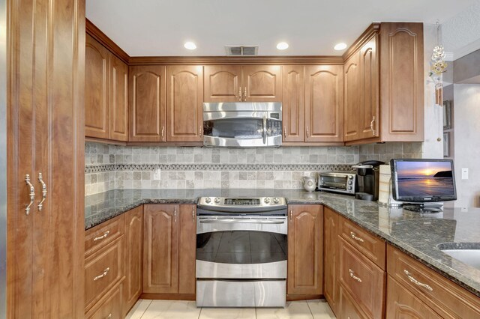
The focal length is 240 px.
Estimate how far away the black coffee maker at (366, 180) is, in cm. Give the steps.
Endpoints: (372, 159), (372, 200)
Physical size ≈ 34.6 cm
Apparent size = 200 − 159 = 41 px
Distance from the camera = focal length × physical size / apparent size = 240 × 34.6 / 41 = 202.5 cm
